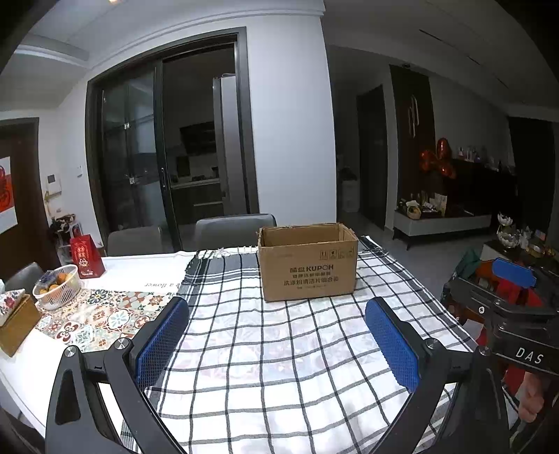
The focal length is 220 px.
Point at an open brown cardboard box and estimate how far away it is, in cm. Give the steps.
Position in the image: (307, 265)
Edges: (259, 265), (357, 258)
Size in pixels = sqrt((357 - 259)^2 + (265 - 258)^2) = 98 px
Actual size ≈ 23.0 cm
Depth = focal length * actual size / size in pixels = 220 * 23.0 / 98 = 51.6 cm
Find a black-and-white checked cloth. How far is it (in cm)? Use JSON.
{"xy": [279, 349], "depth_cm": 38.2}
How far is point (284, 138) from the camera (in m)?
1.406
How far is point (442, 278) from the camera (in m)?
1.604
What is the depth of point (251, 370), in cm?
33.7
